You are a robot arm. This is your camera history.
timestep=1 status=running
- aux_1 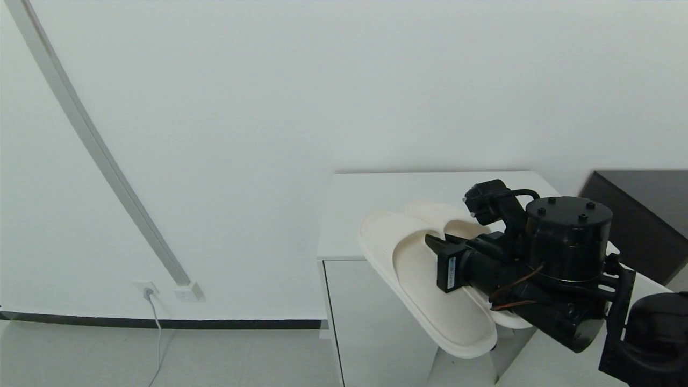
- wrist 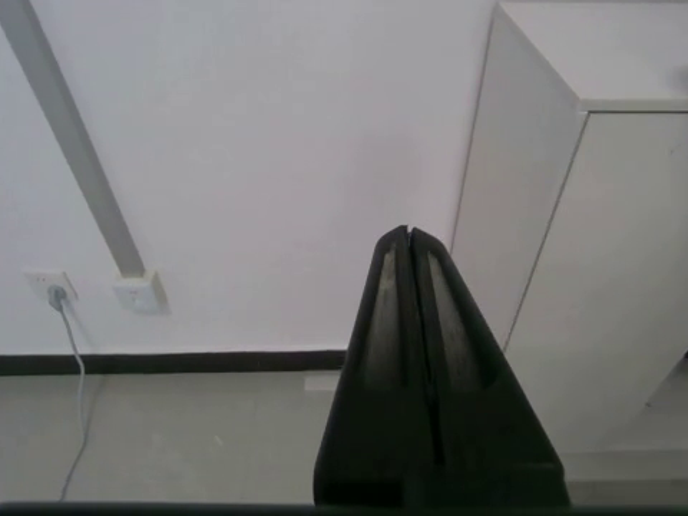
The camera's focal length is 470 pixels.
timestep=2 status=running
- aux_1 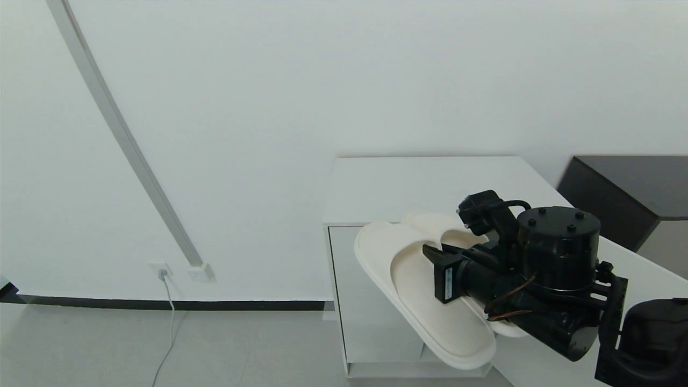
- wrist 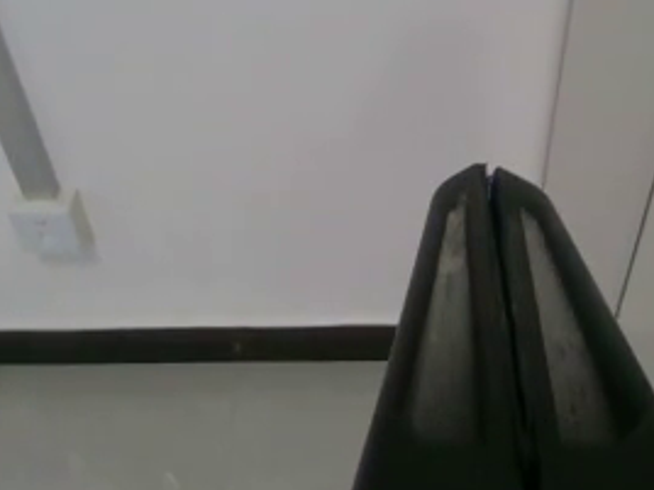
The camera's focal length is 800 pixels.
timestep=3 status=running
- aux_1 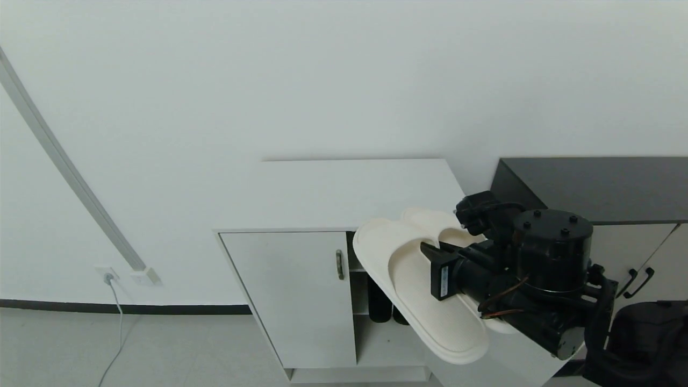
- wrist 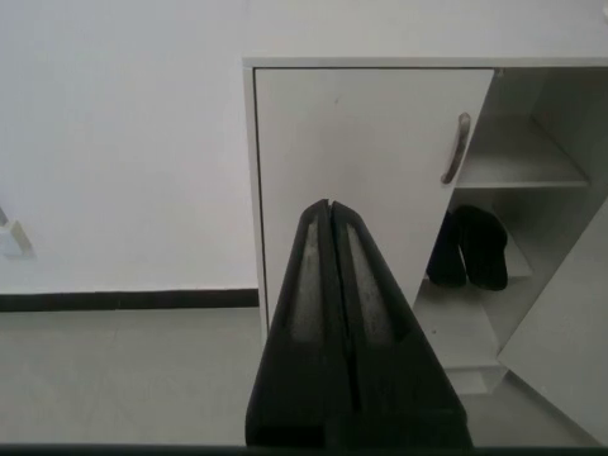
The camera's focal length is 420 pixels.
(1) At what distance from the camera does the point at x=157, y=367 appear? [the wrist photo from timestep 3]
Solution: The point at x=157, y=367 sits about 899 mm away.
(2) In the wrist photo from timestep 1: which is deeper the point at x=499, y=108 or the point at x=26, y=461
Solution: The point at x=26, y=461 is the farther one.
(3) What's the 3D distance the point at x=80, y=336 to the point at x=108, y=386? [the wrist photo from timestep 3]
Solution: I get 154 mm.
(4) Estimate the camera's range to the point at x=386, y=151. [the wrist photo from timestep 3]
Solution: Around 437 mm.
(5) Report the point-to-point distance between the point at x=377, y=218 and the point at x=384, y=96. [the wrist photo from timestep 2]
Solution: Approximately 159 mm.
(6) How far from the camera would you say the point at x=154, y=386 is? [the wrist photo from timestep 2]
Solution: Around 1032 mm.
